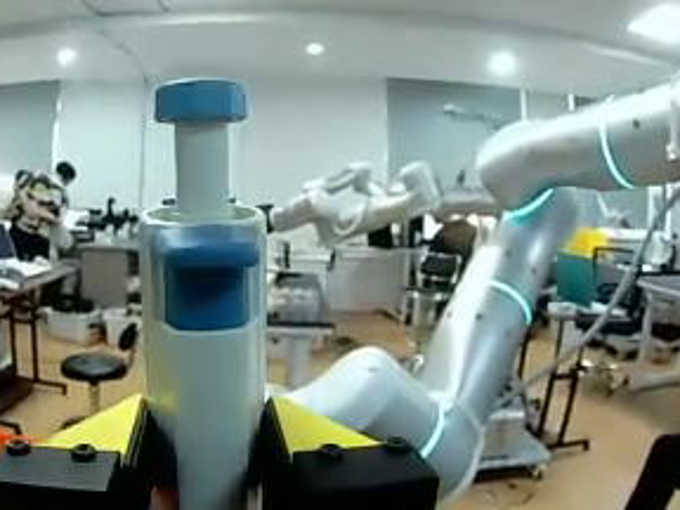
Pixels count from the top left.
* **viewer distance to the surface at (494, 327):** 50.8 centimeters
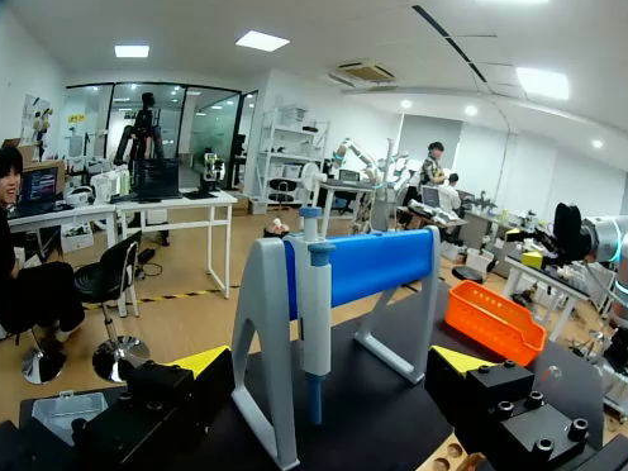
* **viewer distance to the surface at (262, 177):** 459.0 centimeters
